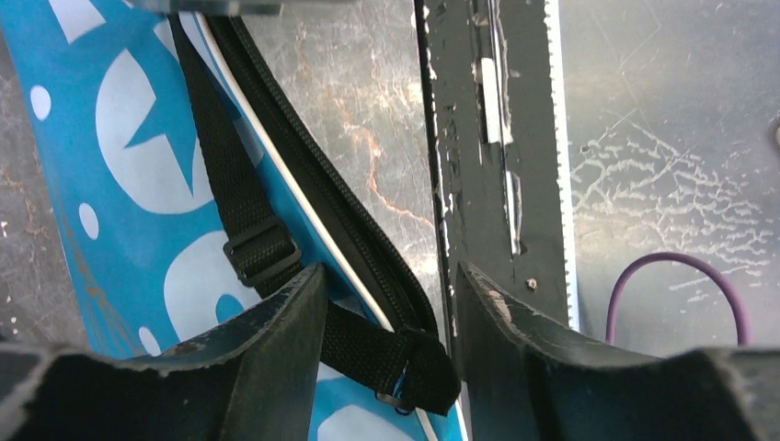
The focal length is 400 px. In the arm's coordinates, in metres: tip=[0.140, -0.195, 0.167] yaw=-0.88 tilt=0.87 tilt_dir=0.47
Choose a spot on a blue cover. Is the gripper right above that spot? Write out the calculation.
Blue cover: pixel (158, 287)
Where the gripper would land: (391, 271)
Error right in the image ≈ -0.096 m
Error up in the image ≈ -0.011 m
Image right, in the arm's axes = (cos(yaw), sin(yaw)) = (cos(-0.88), sin(-0.88)) = (0.637, -0.771)
Image up, in the arm's axes = (-sin(yaw), cos(yaw)) = (0.771, 0.637)
Move = error right × image right + error up × image up = -0.096 × (0.637, -0.771) + (-0.011) × (0.771, 0.637) = (-0.070, 0.067) m
Target = tip + move = (0.140, -0.195) + (-0.070, 0.067) = (0.070, -0.128) m
Distance to move = √((-0.070)² + 0.067²) = 0.097 m
Lined up (within 0.02 m)? 0.097 ≥ 0.02, so no
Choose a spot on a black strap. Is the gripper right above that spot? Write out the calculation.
Black strap: pixel (396, 362)
Where the gripper would land: (391, 271)
Error right in the image ≈ -0.003 m
Error up in the image ≈ -0.027 m
Image right, in the arm's axes = (cos(yaw), sin(yaw)) = (cos(-0.88), sin(-0.88)) = (0.637, -0.771)
Image up, in the arm's axes = (-sin(yaw), cos(yaw)) = (0.771, 0.637)
Move = error right × image right + error up × image up = -0.003 × (0.637, -0.771) + (-0.027) × (0.771, 0.637) = (-0.023, -0.015) m
Target = tip + move = (0.140, -0.195) + (-0.023, -0.015) = (0.117, -0.210) m
Distance to move = √((-0.023)² + (-0.015)²) = 0.027 m
Lined up (within 0.02 m)? 0.027 ≥ 0.02, so no
